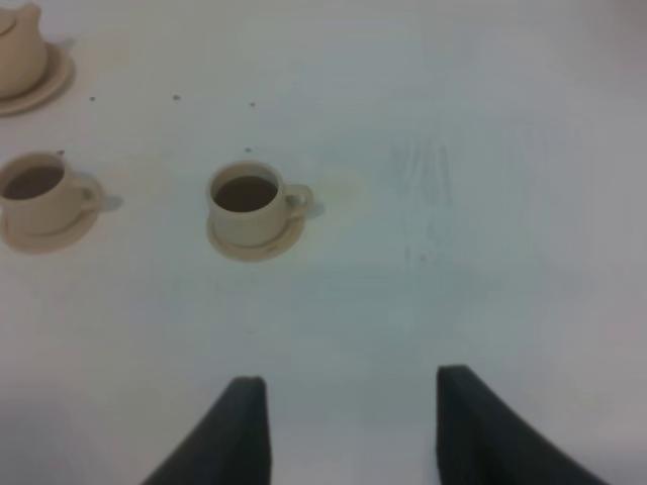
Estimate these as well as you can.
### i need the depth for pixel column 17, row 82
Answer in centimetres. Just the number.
56.4

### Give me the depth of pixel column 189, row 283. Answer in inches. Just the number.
17.7

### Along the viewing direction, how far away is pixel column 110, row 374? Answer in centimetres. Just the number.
40.7

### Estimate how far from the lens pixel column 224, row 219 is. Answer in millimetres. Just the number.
434

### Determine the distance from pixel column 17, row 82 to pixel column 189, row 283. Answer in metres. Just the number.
0.279

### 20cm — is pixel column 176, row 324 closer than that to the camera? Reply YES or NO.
NO

